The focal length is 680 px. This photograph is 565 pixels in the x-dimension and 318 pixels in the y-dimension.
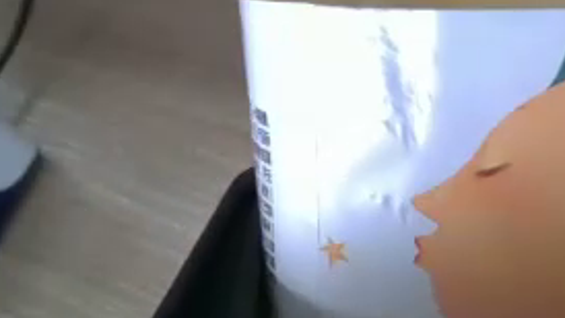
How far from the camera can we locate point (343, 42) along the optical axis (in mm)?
85

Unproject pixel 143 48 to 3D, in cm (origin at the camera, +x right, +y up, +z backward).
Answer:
(-6.8, 5.5, -36.0)

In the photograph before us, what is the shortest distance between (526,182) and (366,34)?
28 mm

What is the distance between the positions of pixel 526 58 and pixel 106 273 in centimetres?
24.4

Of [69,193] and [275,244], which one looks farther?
[69,193]

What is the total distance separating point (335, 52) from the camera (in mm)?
86

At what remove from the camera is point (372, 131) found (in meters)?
0.087

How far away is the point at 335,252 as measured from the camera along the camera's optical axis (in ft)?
0.307

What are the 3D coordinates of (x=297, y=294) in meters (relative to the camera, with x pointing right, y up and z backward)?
(0.003, -0.020, -0.099)

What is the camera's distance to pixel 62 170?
331 mm

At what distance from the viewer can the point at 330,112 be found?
0.088 meters

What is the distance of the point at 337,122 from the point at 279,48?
12 millimetres

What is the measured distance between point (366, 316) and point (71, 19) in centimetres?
33.4

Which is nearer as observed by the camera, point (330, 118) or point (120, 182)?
point (330, 118)

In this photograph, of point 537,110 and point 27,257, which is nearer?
point 537,110

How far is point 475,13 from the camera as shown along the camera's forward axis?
8.0 cm

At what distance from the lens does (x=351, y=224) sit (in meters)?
0.091

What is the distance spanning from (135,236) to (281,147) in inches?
8.47

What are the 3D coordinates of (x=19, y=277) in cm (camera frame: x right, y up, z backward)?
(-11.1, -5.2, -30.5)

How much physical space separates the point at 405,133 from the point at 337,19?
0.64 inches

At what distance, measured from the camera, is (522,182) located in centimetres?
8.5
